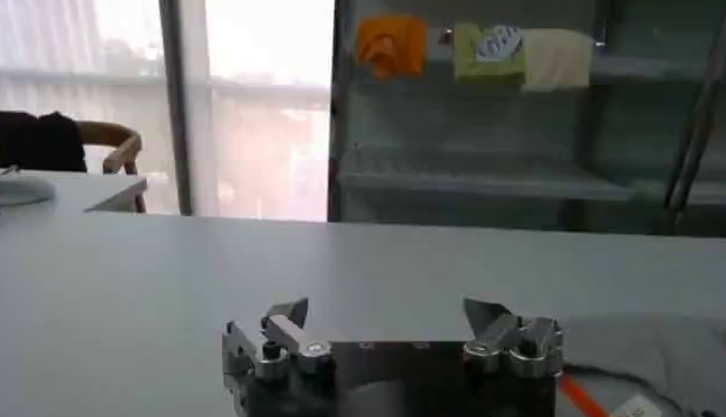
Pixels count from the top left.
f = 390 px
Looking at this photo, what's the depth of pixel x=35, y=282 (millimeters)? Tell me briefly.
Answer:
Along the camera's viewing axis, pixel x=35, y=282 is 397mm out.
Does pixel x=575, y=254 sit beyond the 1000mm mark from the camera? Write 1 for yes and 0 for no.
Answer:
0
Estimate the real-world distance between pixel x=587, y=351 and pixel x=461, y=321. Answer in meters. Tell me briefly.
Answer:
Taking depth into account, pixel x=587, y=351 and pixel x=461, y=321 are 0.111m apart.
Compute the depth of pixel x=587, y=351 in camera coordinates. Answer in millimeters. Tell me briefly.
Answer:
In camera coordinates, pixel x=587, y=351 has a depth of 338mm.
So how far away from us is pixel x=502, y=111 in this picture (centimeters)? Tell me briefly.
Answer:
From the lens, pixel x=502, y=111 is about 145.2cm away.
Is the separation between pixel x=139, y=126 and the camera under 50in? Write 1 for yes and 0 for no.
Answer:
0
